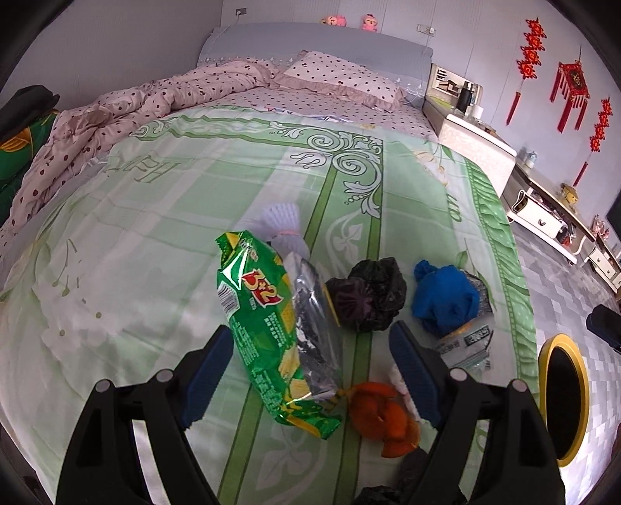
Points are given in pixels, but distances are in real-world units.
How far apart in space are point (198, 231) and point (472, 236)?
42.5cm

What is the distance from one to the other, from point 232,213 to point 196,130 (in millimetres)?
342

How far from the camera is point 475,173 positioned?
1.350 feet

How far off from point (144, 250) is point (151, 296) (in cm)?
7.8

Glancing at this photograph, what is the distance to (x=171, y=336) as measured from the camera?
0.646 ft

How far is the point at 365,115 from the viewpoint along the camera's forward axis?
38.80 inches

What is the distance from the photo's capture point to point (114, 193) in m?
0.33

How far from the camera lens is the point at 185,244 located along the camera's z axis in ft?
0.91

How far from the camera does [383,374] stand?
198 millimetres

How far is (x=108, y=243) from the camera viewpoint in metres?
0.25

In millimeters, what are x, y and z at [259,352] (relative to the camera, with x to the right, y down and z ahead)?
(-37, 63, 163)

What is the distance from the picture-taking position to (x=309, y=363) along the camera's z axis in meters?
0.14

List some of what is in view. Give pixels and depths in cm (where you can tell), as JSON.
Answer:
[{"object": "white net ball", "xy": [283, 222]}, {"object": "green bedspread", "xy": [155, 233], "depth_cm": 28.0}, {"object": "blue crumpled wad", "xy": [443, 299], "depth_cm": 22.2}, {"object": "bin", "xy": [582, 396]}, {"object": "green snack bag", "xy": [264, 323], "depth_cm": 17.1}, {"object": "black bag", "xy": [369, 295], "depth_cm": 21.3}]

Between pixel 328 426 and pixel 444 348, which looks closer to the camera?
pixel 328 426

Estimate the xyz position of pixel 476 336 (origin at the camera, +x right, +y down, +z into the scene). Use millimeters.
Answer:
(137, 59, 156)

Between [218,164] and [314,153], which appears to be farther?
[314,153]

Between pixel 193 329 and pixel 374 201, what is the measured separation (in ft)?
1.05

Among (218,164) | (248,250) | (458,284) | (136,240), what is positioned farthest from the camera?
(218,164)
